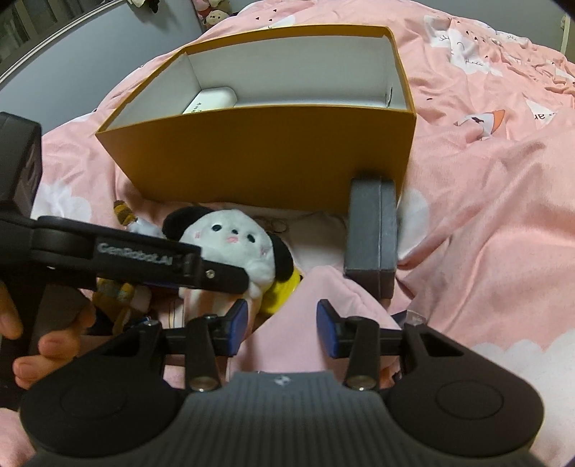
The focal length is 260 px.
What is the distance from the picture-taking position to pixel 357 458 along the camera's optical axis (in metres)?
0.034

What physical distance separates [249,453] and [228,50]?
39.0 centimetres

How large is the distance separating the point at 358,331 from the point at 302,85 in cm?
32.7

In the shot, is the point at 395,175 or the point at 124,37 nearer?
the point at 395,175

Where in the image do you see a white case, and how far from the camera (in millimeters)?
(212,100), 325 millimeters

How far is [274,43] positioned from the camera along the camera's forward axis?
0.266 meters

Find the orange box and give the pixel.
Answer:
(272, 158)

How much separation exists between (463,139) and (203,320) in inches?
11.13

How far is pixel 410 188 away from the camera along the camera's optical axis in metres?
0.182

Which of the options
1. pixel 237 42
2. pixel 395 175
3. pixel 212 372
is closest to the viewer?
pixel 212 372

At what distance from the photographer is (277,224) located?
0.802 ft

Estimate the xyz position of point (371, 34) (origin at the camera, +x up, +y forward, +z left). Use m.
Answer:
(0.239, 0.228, -0.102)

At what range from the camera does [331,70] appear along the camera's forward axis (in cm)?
28.1

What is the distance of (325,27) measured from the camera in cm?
23.0

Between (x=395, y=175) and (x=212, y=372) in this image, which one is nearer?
(x=212, y=372)

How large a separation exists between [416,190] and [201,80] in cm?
33.8

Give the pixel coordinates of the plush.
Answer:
(230,240)

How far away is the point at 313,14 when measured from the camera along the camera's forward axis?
1.307ft

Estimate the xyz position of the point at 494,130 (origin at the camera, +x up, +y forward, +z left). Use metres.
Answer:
(0.129, 0.218, -0.245)

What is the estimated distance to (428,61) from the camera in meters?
0.304
